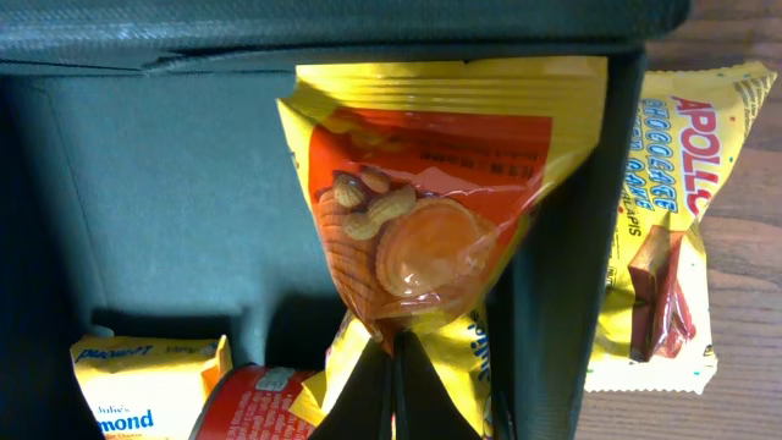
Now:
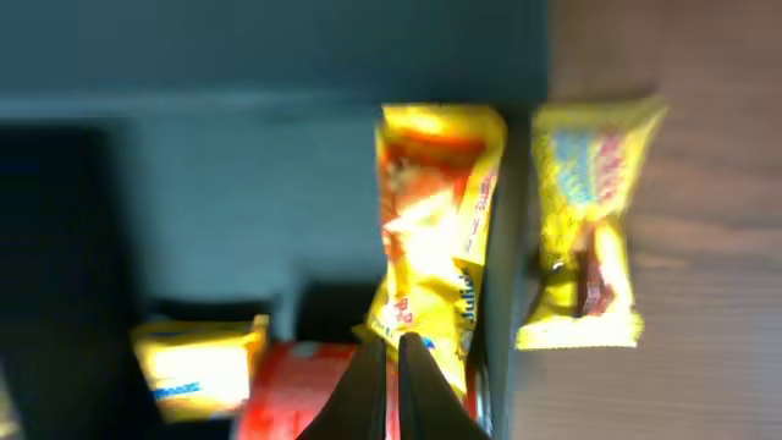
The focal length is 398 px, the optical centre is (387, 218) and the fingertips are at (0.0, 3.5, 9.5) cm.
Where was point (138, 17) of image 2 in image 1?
out of view
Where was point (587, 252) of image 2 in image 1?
[663, 274]
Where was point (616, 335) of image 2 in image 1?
[688, 382]
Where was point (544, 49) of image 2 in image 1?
out of view
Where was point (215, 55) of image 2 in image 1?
out of view
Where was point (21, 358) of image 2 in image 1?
out of view
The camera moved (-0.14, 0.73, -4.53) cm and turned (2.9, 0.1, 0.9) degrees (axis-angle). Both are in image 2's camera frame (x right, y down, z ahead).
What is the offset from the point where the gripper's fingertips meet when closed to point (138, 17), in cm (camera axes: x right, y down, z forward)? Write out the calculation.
Match in image 1: out of view, so can't triangulate
Estimated depth: about 11.3 cm
Right of the camera: about -7.2 cm
Down from the camera: about -5.8 cm
Offset = (right, down, depth) - fingertips = (-7.2, -5.8, 11.3) - (0.0, 3.5, 9.5) = (-7.2, -9.3, 1.8) cm
Would closing now pinch that exact spot? no
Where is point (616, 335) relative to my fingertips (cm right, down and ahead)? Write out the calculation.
Match in image 1: (688, 382)
Lens distortion: small
With the camera's turn undone = (688, 382) rotated by (-2.9, -0.1, -0.9) degrees = (696, 401)
Disparity in x = 696 - 616 = 80 px
Pixels from centre = 696 - 387 = 309 px
Depth = (focal length * move right - pixels from centre * move ahead) / disparity = (398 * (-0.14) - 309 * (-4.53)) / 80 = (-55.72 - (-1399.77)) / 80 = 1344.05 / 80 = 16.8 cm
Right of the camera = (x - centre x) * depth / focal length = (616 - 387) * 16.8 / 398 = 9.7 cm
Down from the camera = (y - centre y) * depth / focal length = (335 - 218) * 16.8 / 398 = 4.9 cm
Offset = (right, down, depth) - fingertips = (9.7, 4.9, 16.8) - (0.0, 3.5, 9.5) = (9.7, 1.4, 7.3) cm
Would closing now pinch that exact spot? no
